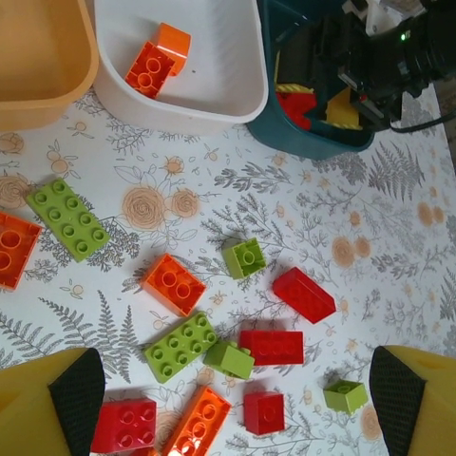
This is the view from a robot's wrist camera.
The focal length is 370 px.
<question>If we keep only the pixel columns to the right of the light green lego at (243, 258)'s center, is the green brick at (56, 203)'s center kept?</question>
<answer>no</answer>
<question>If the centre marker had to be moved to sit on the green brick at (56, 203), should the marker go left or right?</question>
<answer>left</answer>
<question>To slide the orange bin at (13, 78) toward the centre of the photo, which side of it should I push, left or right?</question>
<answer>left</answer>
